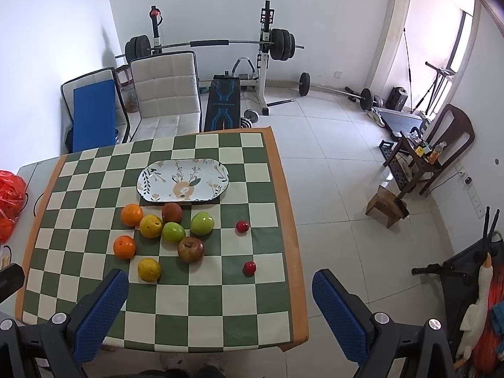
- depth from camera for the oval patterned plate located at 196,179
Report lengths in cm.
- 65.1 centimeters.
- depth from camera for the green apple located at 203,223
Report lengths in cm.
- 54.0 centimeters.
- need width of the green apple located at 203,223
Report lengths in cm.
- 5.9 centimeters.
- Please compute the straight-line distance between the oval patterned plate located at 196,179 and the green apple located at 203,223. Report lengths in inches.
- 6.6 inches.
